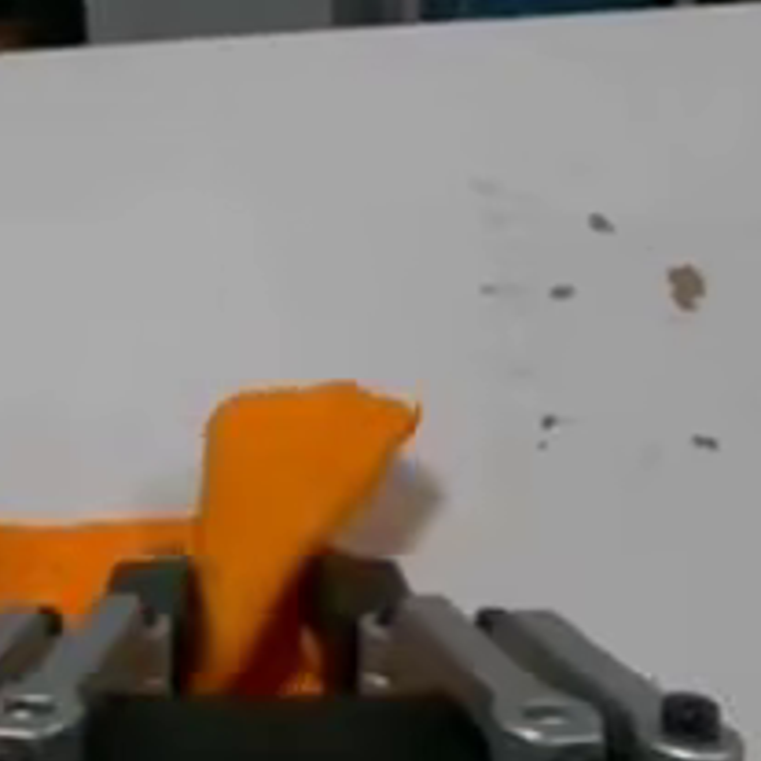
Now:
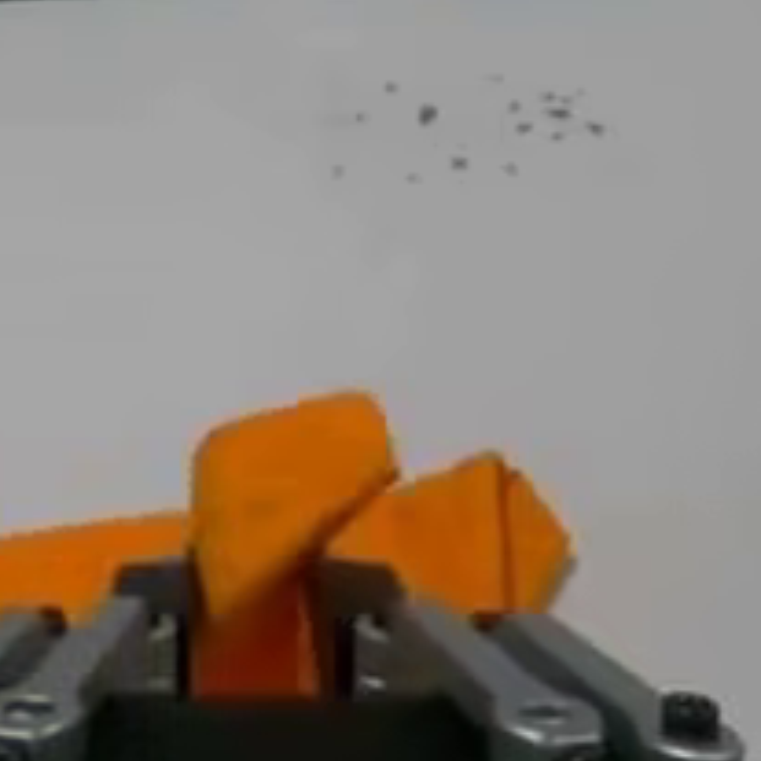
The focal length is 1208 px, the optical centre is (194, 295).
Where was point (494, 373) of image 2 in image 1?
out of view
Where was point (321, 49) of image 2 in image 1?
[463, 150]
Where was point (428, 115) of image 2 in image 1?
[695, 294]
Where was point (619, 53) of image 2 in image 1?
out of view
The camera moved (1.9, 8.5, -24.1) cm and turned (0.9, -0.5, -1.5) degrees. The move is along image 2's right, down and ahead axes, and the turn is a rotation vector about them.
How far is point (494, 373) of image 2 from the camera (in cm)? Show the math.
Same point in image 1: out of view, so can't triangulate
Estimated depth ≈ 38.2 cm
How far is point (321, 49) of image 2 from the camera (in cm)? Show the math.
Same point in image 1: (463, 150)
Lens distortion: small
Corrected for the turn = (463, 150) rotated by (-0.9, 0.5, 1.5) degrees = (477, 176)
Shift in x = 477 - 321 = 156 px
Pixels from centre = 477 - 194 = 283 px
Depth = (focal length · move right - pixels from centre · move ahead) / shift = (1208 · 1.9 - 283 · (-24.1)) / 156 = (2295.2 - (-6820.3)) / 156 = 9115.5 / 156 = 58.4 cm
